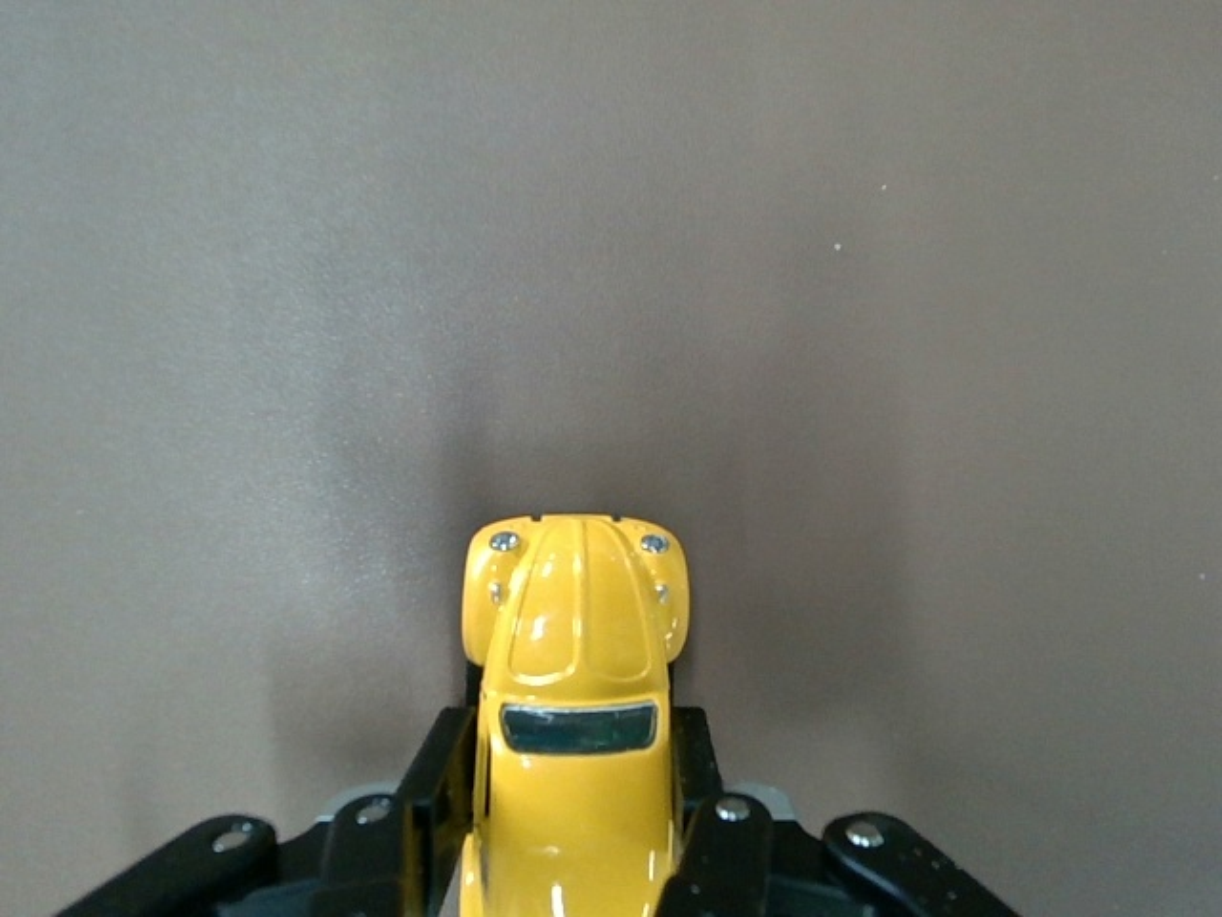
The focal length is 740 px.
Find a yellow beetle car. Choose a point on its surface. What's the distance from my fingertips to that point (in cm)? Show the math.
Where the fingertips would meet: pixel (570, 746), depth ≈ 16.4 cm
Yellow beetle car: pixel (571, 738), depth ≈ 13.5 cm
Forward = object depth - fingertip depth = 13.5 - 16.4 = -2.9 cm
Right of the fingertips ≈ 0.2 cm
Down from the fingertips ≈ -1.3 cm
Total distance = √(forward² + right² + down²) = √((-2.9)² + 0.2² + (-1.3)²) = 3.2 cm
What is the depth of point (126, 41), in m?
0.152
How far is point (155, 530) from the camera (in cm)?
15.6
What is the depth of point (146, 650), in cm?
15.6
